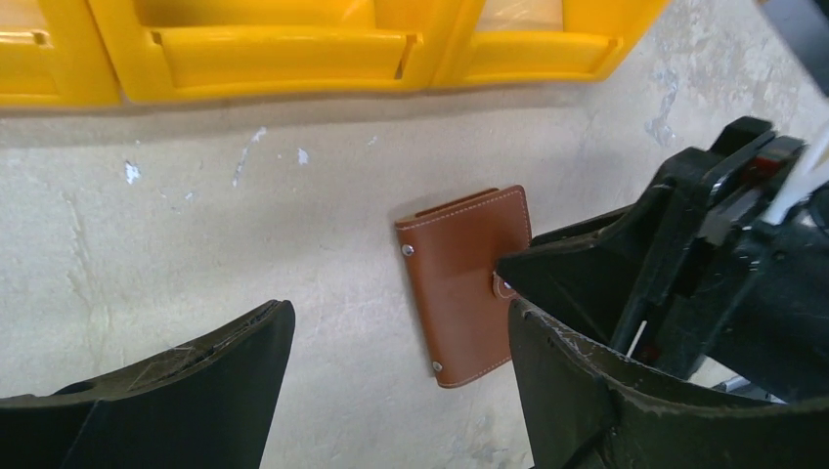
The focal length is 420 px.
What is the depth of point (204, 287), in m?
0.192
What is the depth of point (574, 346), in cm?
9.7
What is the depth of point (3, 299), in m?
0.161
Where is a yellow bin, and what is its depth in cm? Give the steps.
Pixel: (196, 49)
Endpoints: (109, 51), (443, 51)
Span in pixels = 443 - 109 = 334 px
Physical span: about 11.8 cm
Depth = focal length * physical span / span in pixels = 420 * 11.8 / 334 = 14.8 cm
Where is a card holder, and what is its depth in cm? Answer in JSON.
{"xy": [456, 236], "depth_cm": 23.4}
